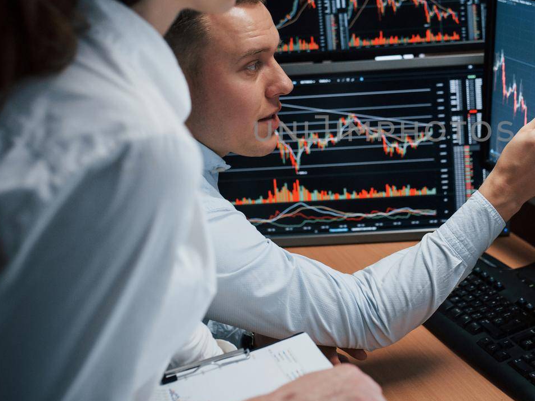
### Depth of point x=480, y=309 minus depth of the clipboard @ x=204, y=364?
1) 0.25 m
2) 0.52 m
1)

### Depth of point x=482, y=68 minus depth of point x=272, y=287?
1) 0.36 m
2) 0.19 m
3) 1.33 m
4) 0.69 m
1)

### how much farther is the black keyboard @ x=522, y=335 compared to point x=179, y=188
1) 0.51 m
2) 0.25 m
1)

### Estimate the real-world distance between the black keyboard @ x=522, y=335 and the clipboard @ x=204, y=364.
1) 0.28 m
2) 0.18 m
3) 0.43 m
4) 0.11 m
3)

